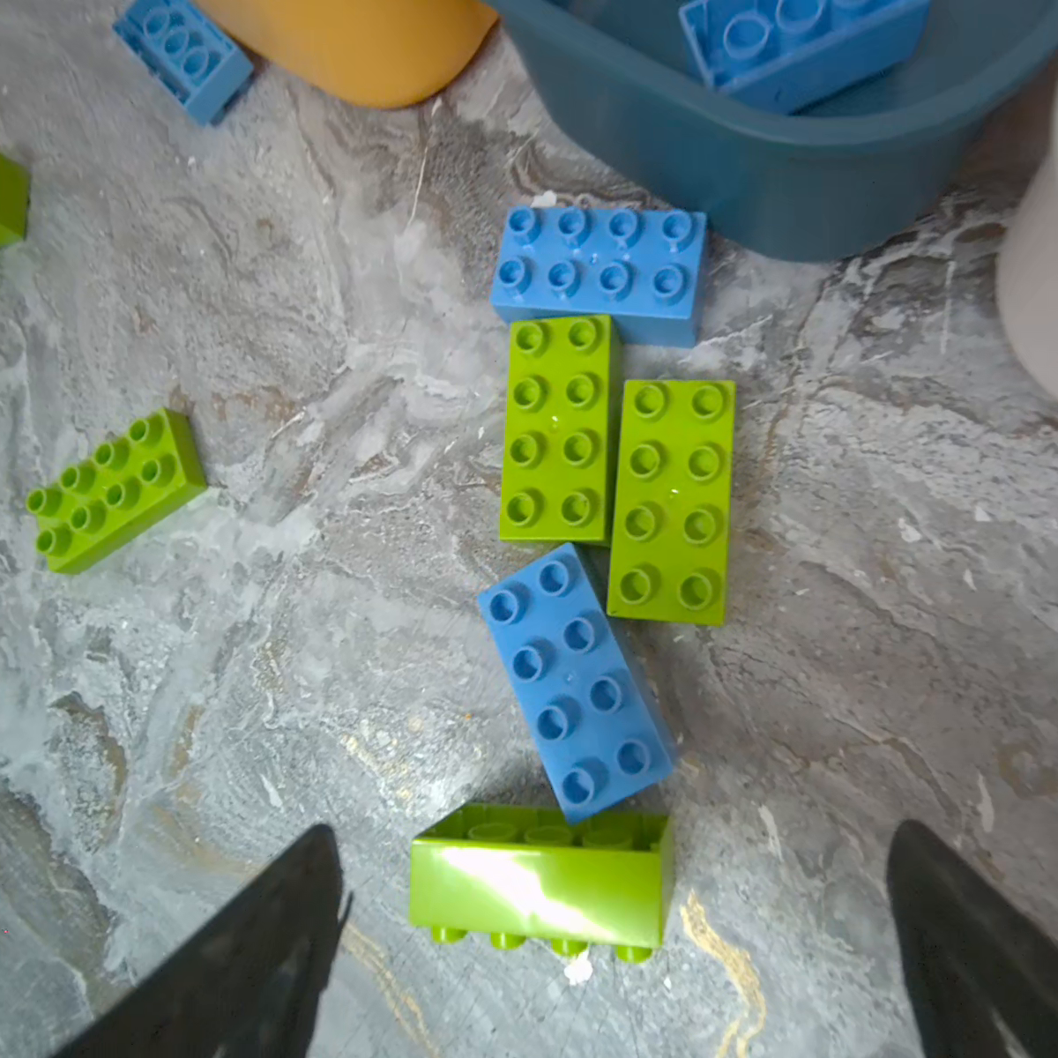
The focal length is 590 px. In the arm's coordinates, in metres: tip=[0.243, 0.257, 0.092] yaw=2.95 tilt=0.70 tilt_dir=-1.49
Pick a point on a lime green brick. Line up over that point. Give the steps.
Lime green brick: at (540, 884)
Going straight down, the gripper lands at: (658, 775)
Error right in the image ≈ -0.027 m
Error up in the image ≈ -0.022 m
Image right, in the arm's axes = (cos(yaw), sin(yaw)) = (cos(2.95), sin(2.95)) = (-0.982, 0.190)
Image up, in the arm's axes = (-sin(yaw), cos(yaw)) = (-0.190, -0.982)
Move = error right × image right + error up × image up = -0.027 × (-0.982, 0.190) + (-0.022) × (-0.190, -0.982) = (0.031, 0.016) m
Goal = tip + move = (0.243, 0.257) + (0.031, 0.016) = (0.274, 0.273) m
Length of the move = √(0.031² + 0.016²) = 0.035 m
Lined up already (within 0.02 m)? 0.035 ≥ 0.02, so no
